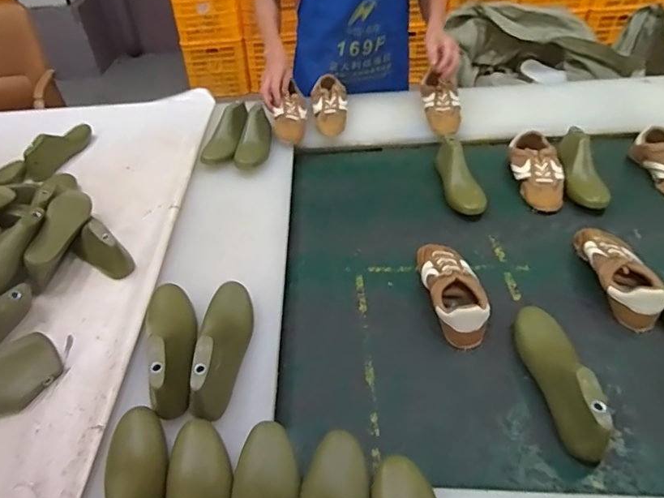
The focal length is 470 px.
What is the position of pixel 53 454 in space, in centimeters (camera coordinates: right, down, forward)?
(-37.9, 28.0, 59.1)

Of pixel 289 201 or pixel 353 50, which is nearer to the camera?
pixel 289 201

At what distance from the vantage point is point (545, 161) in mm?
1085

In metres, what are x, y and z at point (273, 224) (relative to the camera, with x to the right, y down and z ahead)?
(-0.127, -0.053, 0.983)

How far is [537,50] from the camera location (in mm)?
1811

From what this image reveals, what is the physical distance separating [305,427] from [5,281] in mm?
565

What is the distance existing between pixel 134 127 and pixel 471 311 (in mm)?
1042

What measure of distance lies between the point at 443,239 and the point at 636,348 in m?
0.361

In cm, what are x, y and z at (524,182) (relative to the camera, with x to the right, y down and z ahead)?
(40.9, -14.2, 106.0)

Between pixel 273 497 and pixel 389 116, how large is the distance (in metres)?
0.985

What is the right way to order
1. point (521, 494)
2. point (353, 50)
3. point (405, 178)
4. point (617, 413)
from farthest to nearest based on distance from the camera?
point (353, 50)
point (405, 178)
point (617, 413)
point (521, 494)

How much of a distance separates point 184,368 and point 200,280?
0.729ft

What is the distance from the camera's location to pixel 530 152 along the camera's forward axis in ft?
3.602

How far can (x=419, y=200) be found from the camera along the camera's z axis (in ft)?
3.577

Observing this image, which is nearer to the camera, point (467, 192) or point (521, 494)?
point (521, 494)

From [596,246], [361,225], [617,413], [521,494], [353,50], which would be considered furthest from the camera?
[353,50]

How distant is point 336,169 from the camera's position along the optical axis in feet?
3.890

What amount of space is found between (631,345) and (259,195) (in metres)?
0.732

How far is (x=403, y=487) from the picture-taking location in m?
0.545

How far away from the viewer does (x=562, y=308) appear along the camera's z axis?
0.843 m

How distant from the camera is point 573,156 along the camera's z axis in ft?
3.643

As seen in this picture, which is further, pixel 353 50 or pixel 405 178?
pixel 353 50

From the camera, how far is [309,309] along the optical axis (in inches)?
33.02
